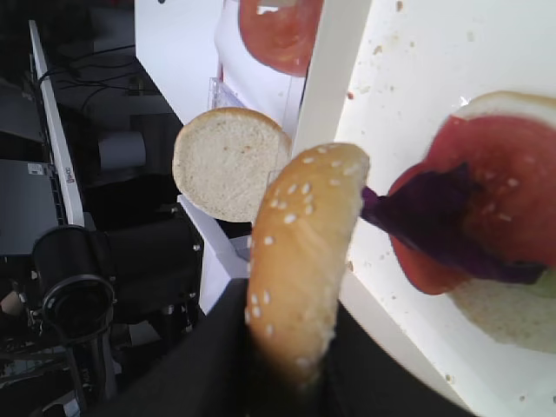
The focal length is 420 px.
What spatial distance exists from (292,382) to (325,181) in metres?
0.037

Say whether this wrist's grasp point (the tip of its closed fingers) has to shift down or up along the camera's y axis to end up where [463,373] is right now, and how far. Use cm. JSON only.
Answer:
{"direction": "down", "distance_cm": 5.1}

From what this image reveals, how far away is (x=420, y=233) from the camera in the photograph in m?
0.157

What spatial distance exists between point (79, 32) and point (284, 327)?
336.1 cm

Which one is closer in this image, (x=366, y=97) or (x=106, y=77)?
(x=366, y=97)

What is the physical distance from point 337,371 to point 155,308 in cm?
43.7

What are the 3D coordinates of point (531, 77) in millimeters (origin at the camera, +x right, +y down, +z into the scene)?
(90, -43, 154)

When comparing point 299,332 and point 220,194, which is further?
point 220,194

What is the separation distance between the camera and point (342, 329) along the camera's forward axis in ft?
0.276

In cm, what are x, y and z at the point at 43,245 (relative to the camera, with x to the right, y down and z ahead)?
(-24.2, 5.1, 43.5)

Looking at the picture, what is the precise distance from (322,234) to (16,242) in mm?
933

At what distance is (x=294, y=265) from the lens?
0.251 ft

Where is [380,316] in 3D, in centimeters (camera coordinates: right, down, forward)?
(5.7, 6.9, 24.3)

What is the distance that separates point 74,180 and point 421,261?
0.737m

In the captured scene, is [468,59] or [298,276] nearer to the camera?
[298,276]

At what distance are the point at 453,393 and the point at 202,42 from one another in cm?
37.9

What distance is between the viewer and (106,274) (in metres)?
0.412

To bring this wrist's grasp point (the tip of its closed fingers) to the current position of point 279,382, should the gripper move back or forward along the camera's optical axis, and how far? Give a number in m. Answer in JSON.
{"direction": "back", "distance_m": 0.041}

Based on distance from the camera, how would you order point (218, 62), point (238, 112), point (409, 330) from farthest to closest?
point (218, 62) > point (238, 112) > point (409, 330)

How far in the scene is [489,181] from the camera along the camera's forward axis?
5.65 inches

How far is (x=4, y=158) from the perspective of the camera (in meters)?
1.048

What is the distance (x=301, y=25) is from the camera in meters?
0.238

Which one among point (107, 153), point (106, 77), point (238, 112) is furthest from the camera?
point (107, 153)

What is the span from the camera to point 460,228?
153mm

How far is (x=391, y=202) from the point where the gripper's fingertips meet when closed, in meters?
0.070

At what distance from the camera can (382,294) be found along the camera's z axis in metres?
0.244

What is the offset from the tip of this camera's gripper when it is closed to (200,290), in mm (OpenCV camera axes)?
(-90, 74, 360)
